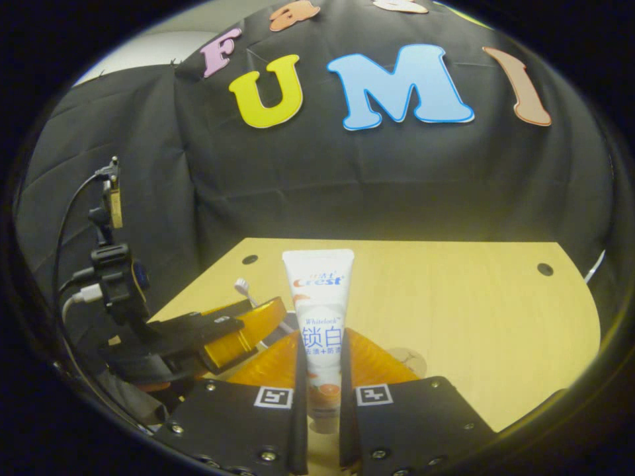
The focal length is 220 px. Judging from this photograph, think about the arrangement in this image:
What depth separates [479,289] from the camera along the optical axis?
322 millimetres

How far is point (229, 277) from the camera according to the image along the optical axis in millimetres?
577

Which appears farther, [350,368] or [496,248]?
[496,248]

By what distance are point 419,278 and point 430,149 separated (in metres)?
0.36

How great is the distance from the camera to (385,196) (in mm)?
574

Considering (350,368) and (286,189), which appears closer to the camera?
(350,368)

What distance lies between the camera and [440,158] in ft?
1.42

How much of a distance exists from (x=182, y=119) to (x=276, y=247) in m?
0.89

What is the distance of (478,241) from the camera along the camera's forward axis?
1.540 ft

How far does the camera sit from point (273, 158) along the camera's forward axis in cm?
68.8

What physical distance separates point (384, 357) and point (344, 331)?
3.6 centimetres

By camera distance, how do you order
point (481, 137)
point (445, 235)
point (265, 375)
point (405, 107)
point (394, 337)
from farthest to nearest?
point (445, 235)
point (405, 107)
point (481, 137)
point (394, 337)
point (265, 375)

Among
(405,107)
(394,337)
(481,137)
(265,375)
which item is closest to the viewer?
(265,375)

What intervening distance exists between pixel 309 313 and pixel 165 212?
99.7 centimetres

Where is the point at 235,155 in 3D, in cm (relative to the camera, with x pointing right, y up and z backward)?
(-32.4, 36.9, -73.6)

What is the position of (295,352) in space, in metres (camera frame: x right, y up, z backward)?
(-0.013, -0.076, -0.108)

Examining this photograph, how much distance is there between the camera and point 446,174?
0.45 m

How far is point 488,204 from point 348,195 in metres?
0.41

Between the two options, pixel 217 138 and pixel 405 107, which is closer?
pixel 405 107

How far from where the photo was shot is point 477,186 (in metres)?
0.41

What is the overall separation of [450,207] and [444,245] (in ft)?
0.39

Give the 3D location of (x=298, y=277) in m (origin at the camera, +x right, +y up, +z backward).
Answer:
(-0.012, -0.027, -0.129)

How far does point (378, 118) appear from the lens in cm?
47.1
